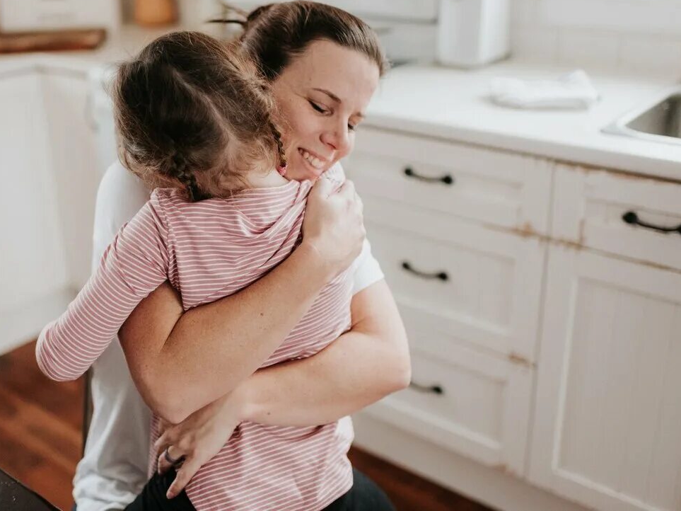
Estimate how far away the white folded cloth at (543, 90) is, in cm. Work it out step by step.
Endpoints: (488, 99), (595, 87)
Actual size ≈ 24.1 cm
Size in the image = √((595 - 488)² + (99 - 87)²) = 108 px
Focal length ≈ 820 px
Depth = focal length × actual size / size in the image = 820 × 24.1 / 108 = 183.0 cm
